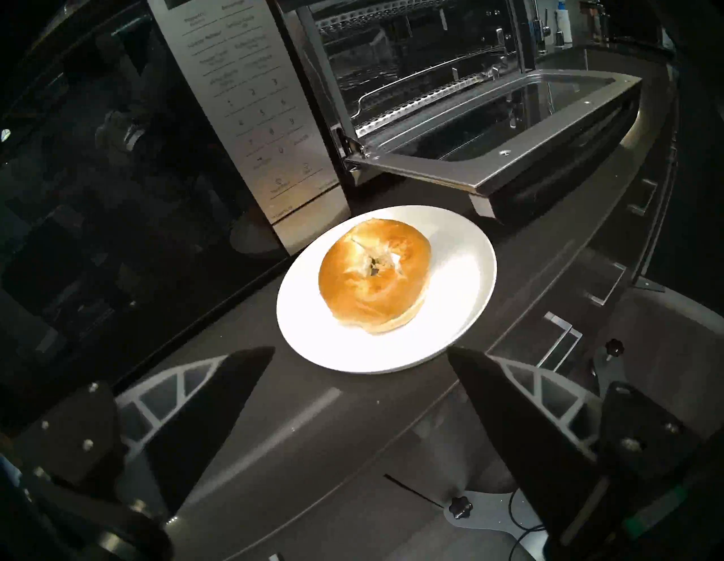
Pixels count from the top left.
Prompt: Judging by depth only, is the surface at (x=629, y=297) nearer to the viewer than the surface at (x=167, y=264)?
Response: no

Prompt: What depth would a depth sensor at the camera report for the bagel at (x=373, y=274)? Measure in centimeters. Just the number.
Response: 20.0

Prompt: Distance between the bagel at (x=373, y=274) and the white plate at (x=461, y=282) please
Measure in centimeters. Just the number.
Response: 6.9

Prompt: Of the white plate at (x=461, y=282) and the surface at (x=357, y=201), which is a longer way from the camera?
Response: surface at (x=357, y=201)

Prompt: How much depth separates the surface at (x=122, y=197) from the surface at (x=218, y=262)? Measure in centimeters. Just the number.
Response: 6.7

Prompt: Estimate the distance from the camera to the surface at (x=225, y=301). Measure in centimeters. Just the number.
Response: 27.2

